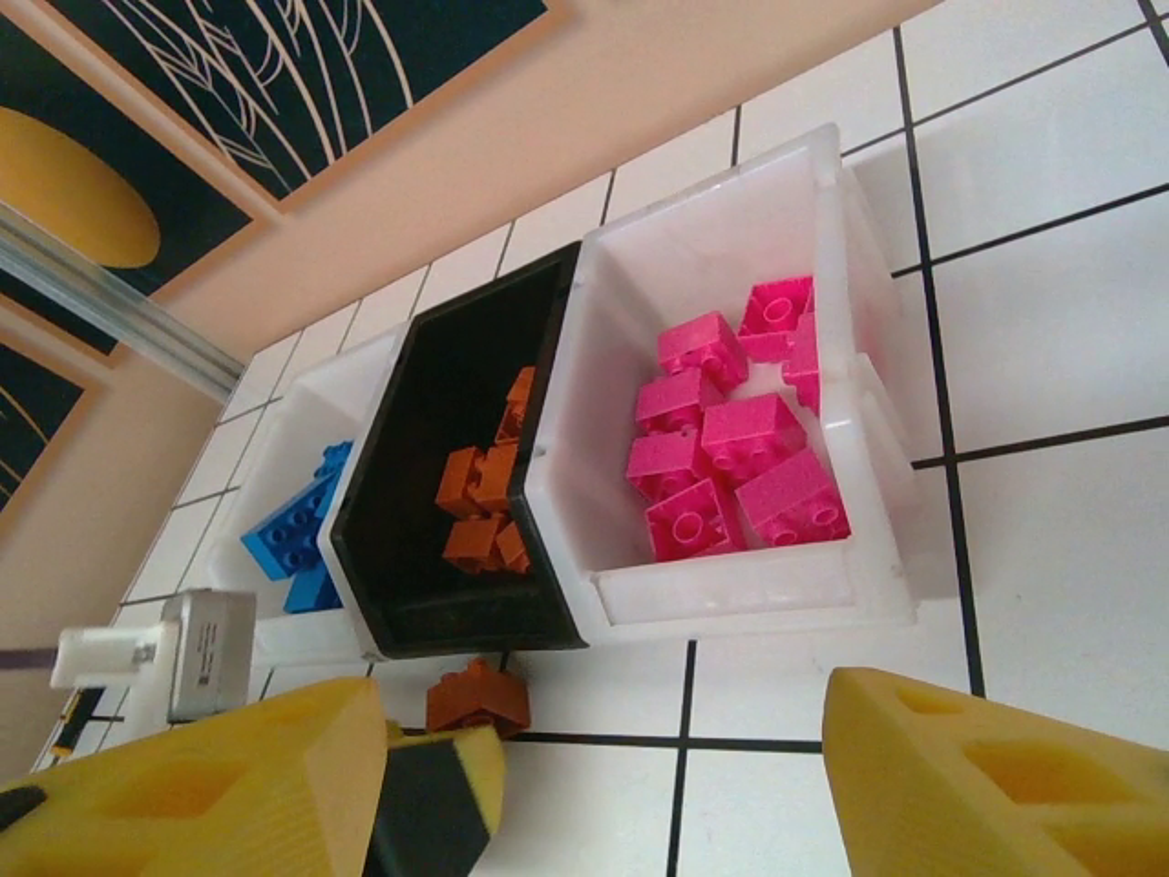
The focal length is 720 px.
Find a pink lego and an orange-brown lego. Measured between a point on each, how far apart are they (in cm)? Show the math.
Pink lego: at (704, 342), depth ~ 32.1 cm
Orange-brown lego: at (481, 695), depth ~ 29.3 cm
Offset in the image plane ~ 17.5 cm
Depth offset = 32.1 - 29.3 = 2.8 cm
Distance = sqrt(offset in the image plane**2 + depth offset**2) = sqrt(17.5**2 + 2.8**2) = 17.7 cm
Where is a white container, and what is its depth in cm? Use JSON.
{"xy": [786, 214], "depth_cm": 29.8}
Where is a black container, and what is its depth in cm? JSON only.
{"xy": [464, 351], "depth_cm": 41.0}
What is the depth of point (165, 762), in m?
0.07
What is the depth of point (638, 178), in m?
0.50
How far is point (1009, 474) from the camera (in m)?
0.24
